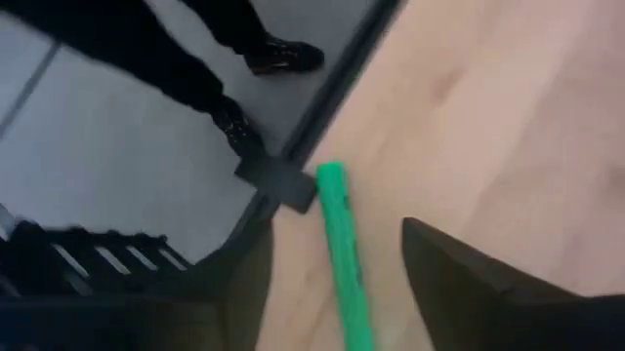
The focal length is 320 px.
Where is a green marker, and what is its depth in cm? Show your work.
Location: (344, 254)
Opposite edges: (329, 260), (357, 255)
Apparent size = sqrt((357 - 329)**2 + (260 - 255)**2) = 28 px
Actual size ~ 1.6 cm
Depth = focal length * actual size / apparent size = 320 * 1.6 / 28 = 18.3 cm
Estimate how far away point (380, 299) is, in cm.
18.1
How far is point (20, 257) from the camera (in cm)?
26.1
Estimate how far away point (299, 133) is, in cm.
21.6
